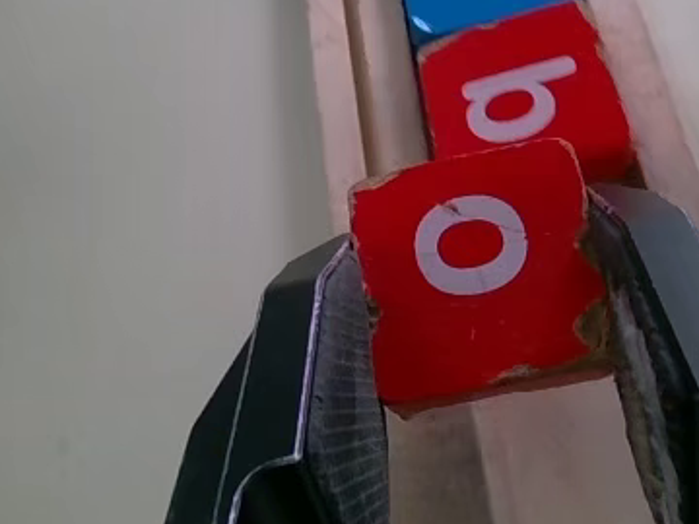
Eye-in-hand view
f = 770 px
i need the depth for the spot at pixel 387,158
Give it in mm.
128 mm
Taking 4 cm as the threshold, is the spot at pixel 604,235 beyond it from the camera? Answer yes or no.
yes
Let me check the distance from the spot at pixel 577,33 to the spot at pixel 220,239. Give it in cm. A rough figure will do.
7 cm
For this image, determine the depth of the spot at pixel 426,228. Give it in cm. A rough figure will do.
10 cm
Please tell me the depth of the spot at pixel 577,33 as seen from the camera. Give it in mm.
125 mm
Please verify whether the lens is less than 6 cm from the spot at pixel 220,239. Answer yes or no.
no
